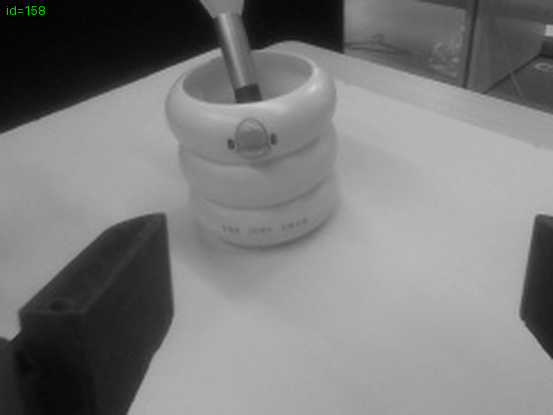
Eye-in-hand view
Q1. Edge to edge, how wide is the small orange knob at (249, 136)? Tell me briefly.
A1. roughly 2.1 cm

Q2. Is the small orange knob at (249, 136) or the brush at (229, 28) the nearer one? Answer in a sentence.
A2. That's the small orange knob.

